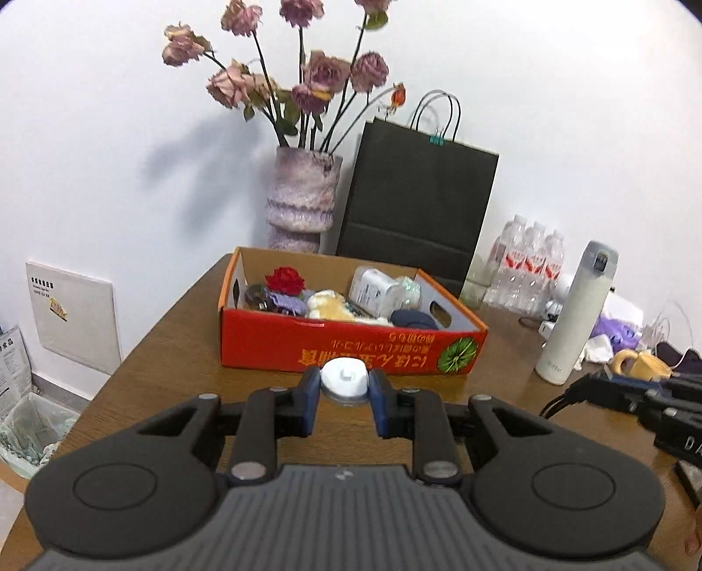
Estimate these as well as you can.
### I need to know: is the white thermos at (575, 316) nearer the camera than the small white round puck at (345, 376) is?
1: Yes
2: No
2

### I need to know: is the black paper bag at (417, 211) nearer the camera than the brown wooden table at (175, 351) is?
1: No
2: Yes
1

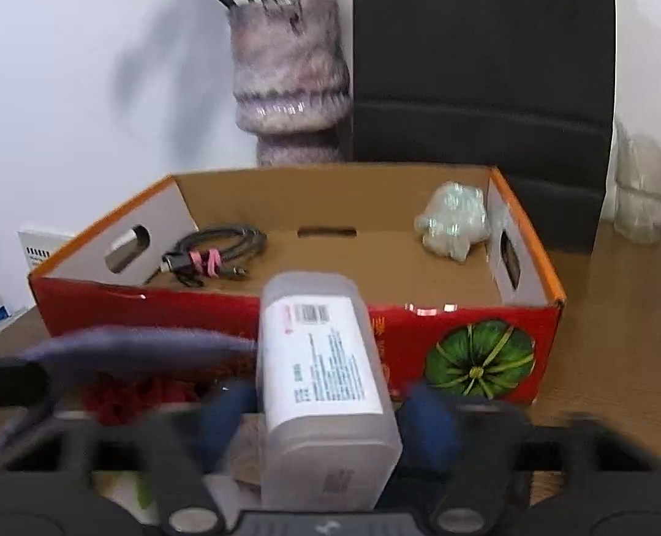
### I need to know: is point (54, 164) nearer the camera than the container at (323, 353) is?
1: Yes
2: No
2

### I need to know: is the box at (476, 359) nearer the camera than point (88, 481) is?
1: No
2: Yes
1

